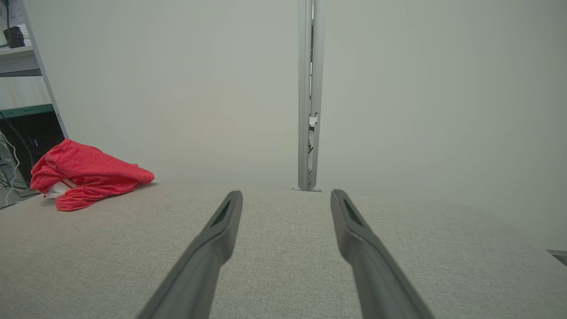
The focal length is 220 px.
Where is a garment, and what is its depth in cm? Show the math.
Pixel: (84, 175)
Edges: (78, 209), (102, 151)
Size in pixels = sqrt((102 - 78)**2 + (209 - 151)**2) = 63 px
Physical size ~ 13.0 cm
Depth = focal length * physical size / size in pixels = 220 * 13.0 / 63 = 45.4 cm
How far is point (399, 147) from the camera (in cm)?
69.7
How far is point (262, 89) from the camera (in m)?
0.701
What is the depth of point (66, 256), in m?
0.294
